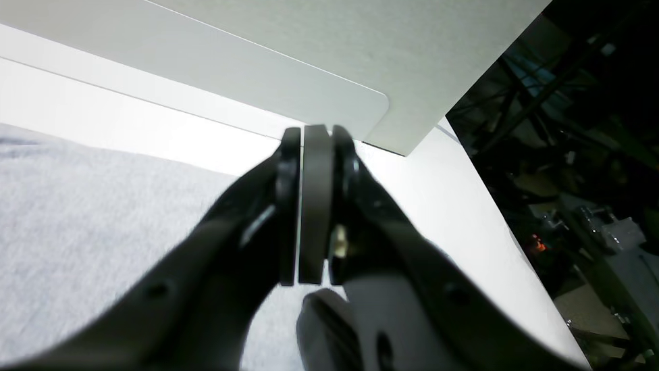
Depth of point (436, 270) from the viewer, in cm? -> 7.0 cm.
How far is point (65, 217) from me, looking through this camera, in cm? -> 32.9 cm.
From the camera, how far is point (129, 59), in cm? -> 47.6 cm.
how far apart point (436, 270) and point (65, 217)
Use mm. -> 370 mm.
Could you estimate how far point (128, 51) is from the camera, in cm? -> 46.7 cm.
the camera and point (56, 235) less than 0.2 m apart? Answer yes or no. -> No.
